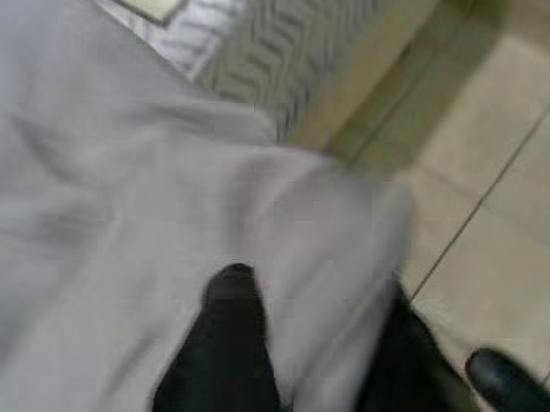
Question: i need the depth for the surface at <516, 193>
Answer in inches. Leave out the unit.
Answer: 29.1

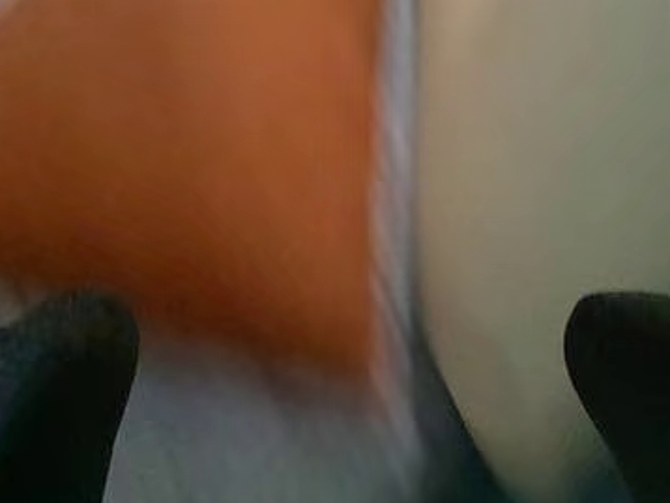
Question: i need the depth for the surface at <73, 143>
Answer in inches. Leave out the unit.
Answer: 12.4

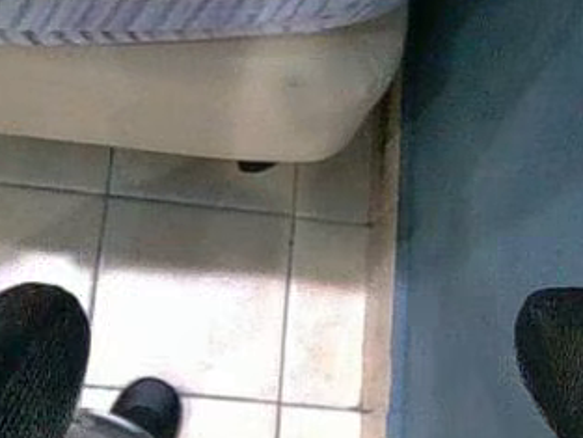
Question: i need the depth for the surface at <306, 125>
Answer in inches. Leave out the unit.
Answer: 23.1

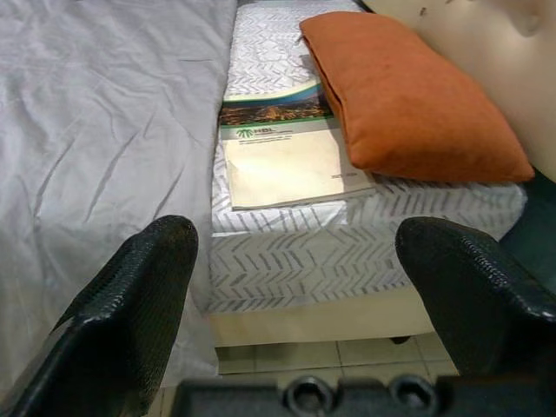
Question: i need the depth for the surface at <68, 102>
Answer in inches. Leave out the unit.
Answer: 22.6

